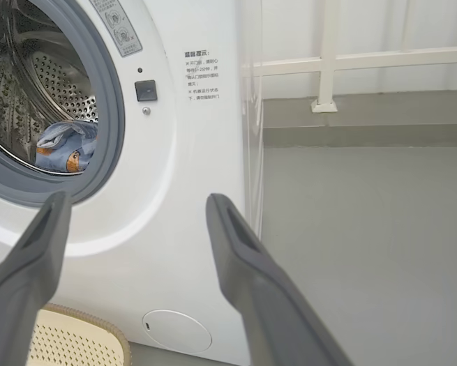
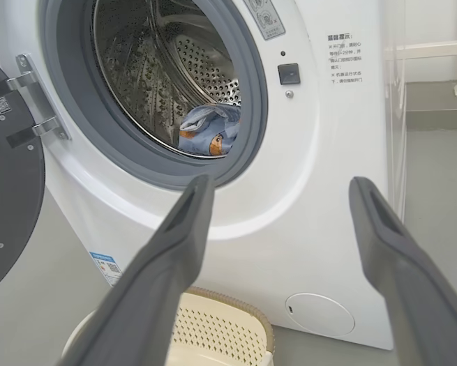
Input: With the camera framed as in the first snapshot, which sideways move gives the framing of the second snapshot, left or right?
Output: left
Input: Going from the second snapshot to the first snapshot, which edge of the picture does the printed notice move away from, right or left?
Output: right
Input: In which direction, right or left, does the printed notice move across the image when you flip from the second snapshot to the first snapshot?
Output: left
